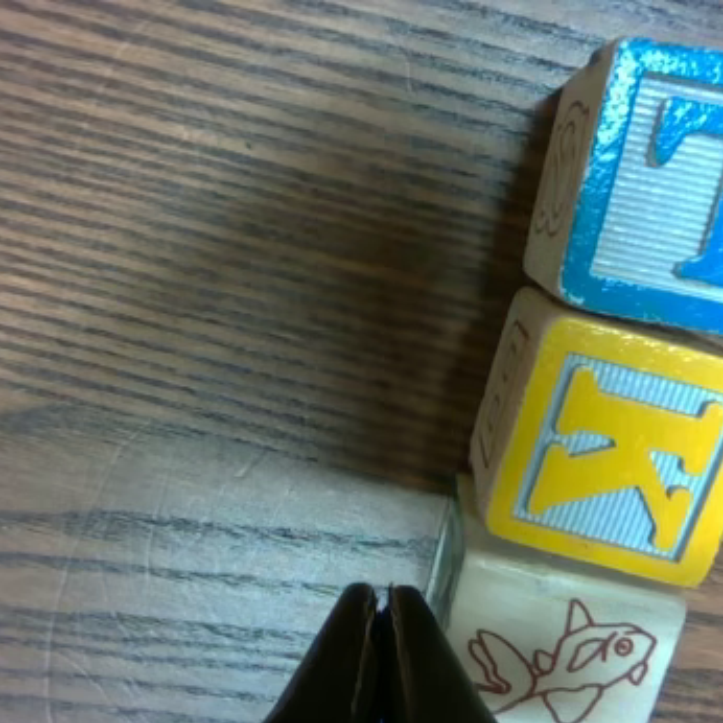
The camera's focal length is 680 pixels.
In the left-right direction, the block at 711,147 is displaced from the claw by 3.6 centimeters right.
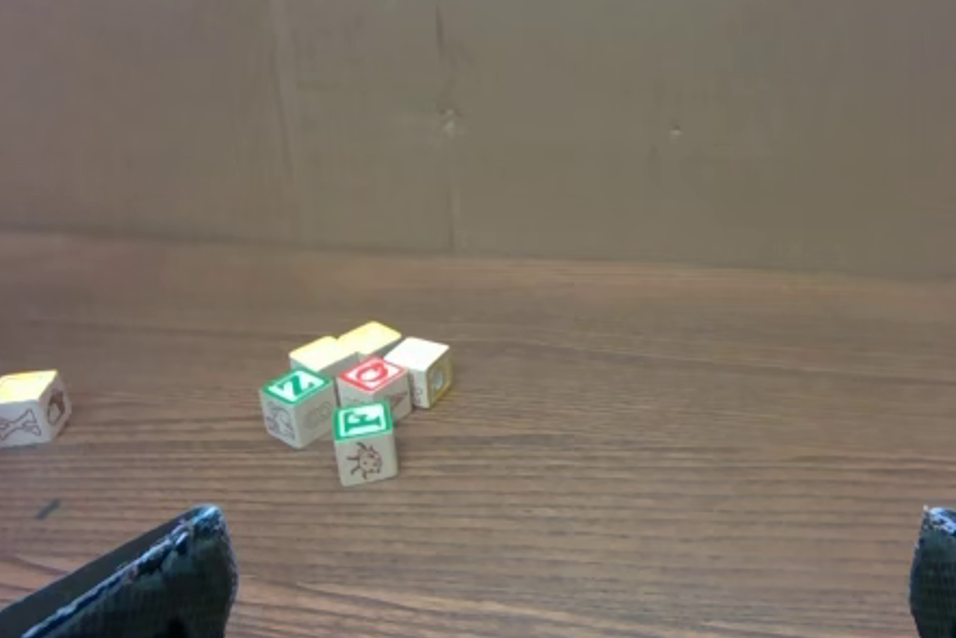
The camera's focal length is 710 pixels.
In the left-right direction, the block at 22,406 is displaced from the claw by 30.7 centimeters left.
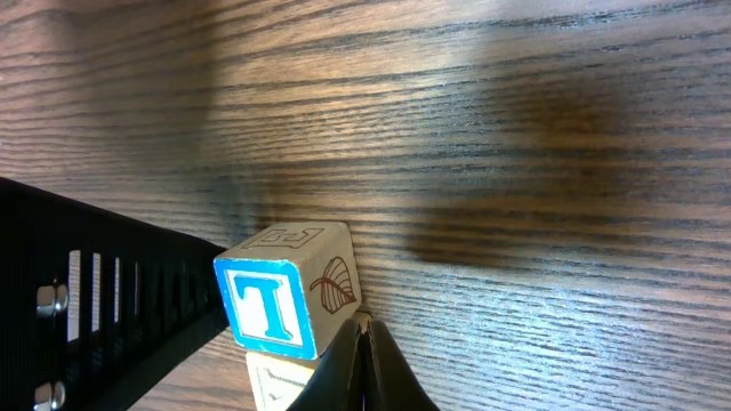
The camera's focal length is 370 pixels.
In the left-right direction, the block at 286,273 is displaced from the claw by 2.0 centimeters left.
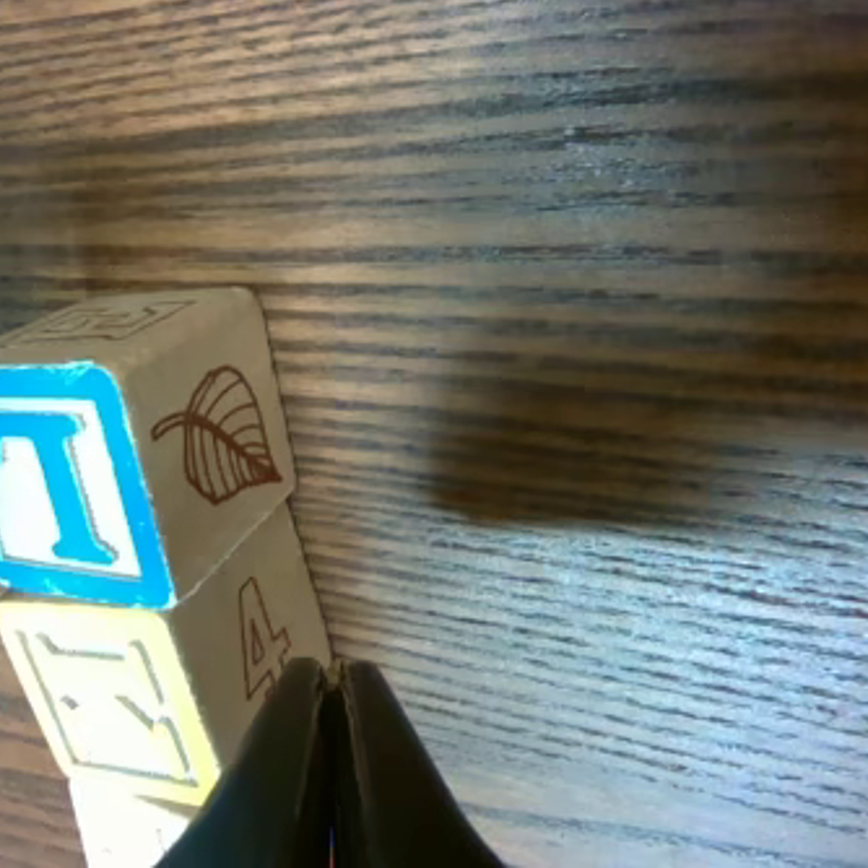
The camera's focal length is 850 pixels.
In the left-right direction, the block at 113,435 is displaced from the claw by 2.2 centimeters left.
